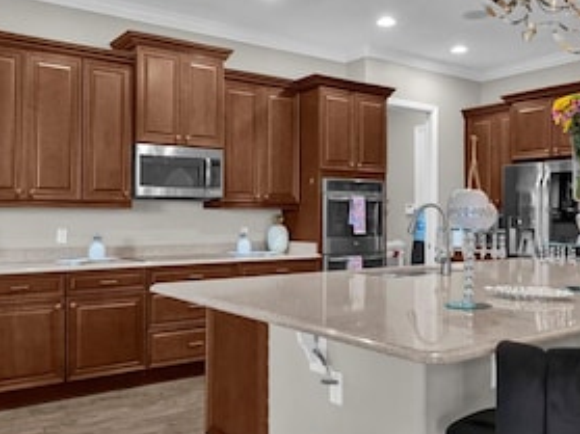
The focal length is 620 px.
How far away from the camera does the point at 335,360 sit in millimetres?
2276

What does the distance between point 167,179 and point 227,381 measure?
2373 millimetres

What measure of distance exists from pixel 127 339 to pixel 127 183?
120 centimetres

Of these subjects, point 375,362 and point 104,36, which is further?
point 104,36

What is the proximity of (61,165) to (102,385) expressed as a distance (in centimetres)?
162

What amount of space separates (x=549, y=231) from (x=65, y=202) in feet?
15.3

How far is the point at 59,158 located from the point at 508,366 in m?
3.83

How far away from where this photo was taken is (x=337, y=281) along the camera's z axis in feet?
9.38

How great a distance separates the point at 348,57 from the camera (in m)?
6.62

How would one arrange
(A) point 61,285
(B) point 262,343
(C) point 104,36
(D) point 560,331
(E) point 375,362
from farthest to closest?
(C) point 104,36 → (A) point 61,285 → (B) point 262,343 → (E) point 375,362 → (D) point 560,331

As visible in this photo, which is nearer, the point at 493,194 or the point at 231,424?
the point at 231,424

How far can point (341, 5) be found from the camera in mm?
5128

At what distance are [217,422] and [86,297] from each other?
1.72m

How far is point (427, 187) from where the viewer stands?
7241 mm

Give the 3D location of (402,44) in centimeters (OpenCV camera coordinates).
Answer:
(116, -177, 633)

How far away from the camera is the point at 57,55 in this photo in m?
4.57

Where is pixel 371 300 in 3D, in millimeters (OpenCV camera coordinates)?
(300, 305, 2284)

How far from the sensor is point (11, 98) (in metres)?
4.39

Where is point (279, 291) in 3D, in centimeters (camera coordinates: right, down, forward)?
(-4, 30, 248)

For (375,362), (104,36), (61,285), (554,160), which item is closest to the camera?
(375,362)

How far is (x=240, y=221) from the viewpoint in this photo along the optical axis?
5.87 metres

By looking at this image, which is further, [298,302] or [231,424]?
[231,424]

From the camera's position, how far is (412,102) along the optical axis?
6.91m
